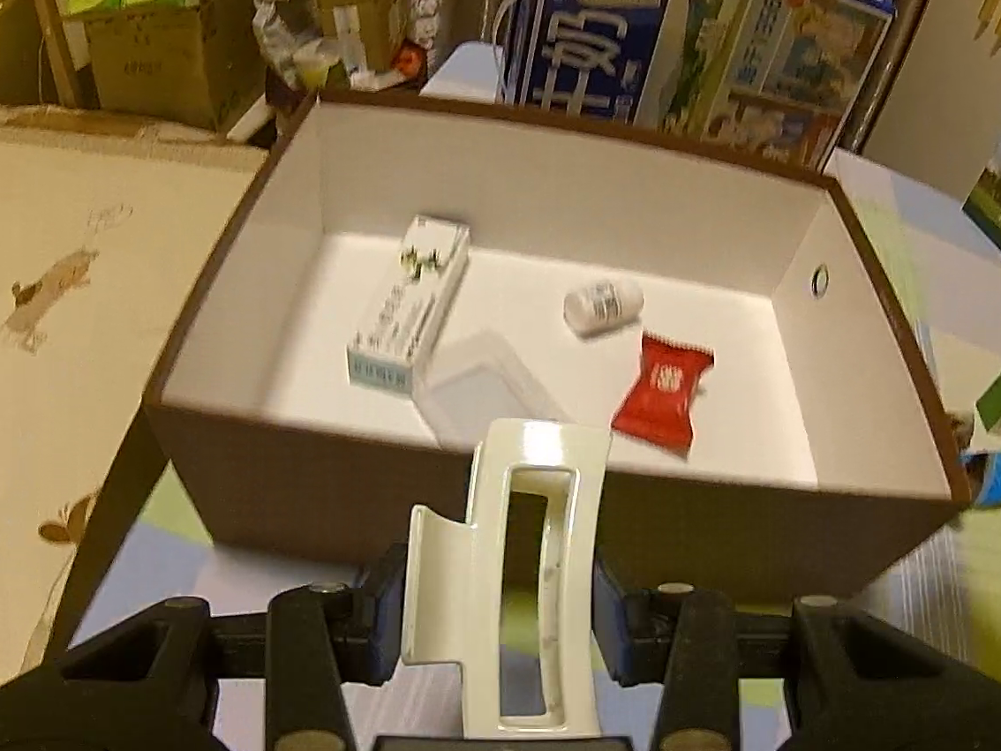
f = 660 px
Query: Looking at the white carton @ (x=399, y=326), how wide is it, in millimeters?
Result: Around 43 mm, I'd say.
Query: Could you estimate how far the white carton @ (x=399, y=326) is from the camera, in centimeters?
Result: The white carton @ (x=399, y=326) sits about 36.4 cm away.
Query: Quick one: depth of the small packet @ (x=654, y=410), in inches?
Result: It's 14.4 in away.
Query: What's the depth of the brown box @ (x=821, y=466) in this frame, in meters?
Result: About 0.368 m from the camera.
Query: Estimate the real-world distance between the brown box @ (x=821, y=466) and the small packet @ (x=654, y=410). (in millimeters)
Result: They're about 114 mm apart.
